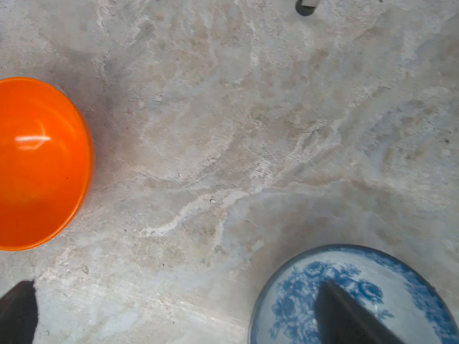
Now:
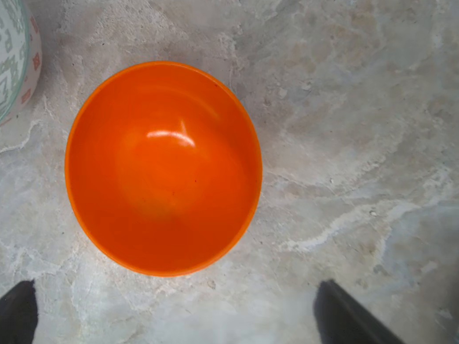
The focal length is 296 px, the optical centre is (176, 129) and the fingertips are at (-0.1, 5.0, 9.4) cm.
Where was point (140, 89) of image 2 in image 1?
[3, 99]
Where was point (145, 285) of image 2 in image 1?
[30, 273]
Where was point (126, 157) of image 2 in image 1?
out of view
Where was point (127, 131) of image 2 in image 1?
out of view
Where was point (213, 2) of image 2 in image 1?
[87, 33]
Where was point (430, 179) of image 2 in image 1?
[255, 171]
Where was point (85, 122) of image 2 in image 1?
out of view
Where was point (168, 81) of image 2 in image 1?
[25, 93]
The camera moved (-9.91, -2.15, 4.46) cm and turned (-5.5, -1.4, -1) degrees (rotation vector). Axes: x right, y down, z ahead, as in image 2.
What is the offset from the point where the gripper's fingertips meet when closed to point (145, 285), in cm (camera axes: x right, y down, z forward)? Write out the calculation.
In image 1: (30, 273)
Lens distortion: small
Without the rotation = (30, 273) rotated by (5.5, 1.4, 1) degrees = (42, 236)
Disparity in x = 42 − 145 = -103 px
Pixels from centre = 42 − 176 = -134 px
Depth = (focal length × move right − pixels from centre × move ahead) ÷ disparity = (296 × (-9.91) − (-134) × 4.46) ÷ (-103) = (-2933.36 − (-597.64)) ÷ (-103) = -2335.72 ÷ (-103) = 22.7 cm
Right of the camera ≈ -2.3 cm
Down from the camera ≈ 11.2 cm
From the fingertips = (right, down, depth) − fingertips = (-2.3, 11.2, 22.7) − (-0.1, 5.0, 9.4) = (-2.2, 6.2, 13.3) cm
Would the fingertips close on that exact spot? no
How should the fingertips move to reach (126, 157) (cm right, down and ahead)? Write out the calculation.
In image 1: out of view, so can't triangulate
Estimated depth ≈ 21.3 cm
Right of the camera = (x − centre x) × depth ÷ focal length = (126 − 176) × 21.3 ÷ 296 = -3.6 cm
Down from the camera = (y − centre y) × depth ÷ focal length = (157 − 129) × 21.3 ÷ 296 = 2.0 cm
From the fingertips = (right, down, depth) − fingertips = (-3.6, 2.0, 21.3) − (-0.1, 5.0, 9.4) = (-3.5, -3.0, 11.9) cm
Would the fingertips close on that exact spot? no
